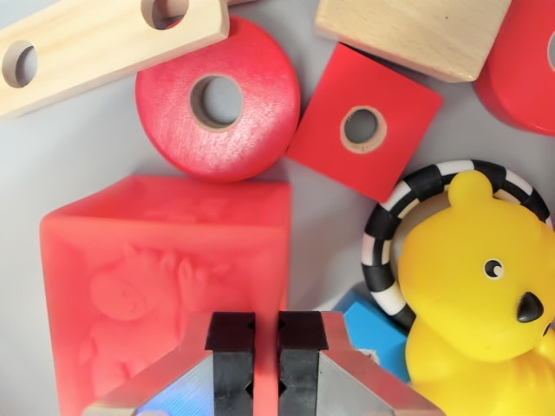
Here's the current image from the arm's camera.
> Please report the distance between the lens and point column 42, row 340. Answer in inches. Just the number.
6.4
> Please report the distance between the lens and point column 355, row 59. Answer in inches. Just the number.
4.9
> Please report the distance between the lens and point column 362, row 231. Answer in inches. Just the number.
5.9
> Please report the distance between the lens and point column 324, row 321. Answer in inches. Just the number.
4.1
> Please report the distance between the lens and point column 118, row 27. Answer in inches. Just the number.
4.6
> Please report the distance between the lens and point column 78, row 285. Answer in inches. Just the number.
4.0
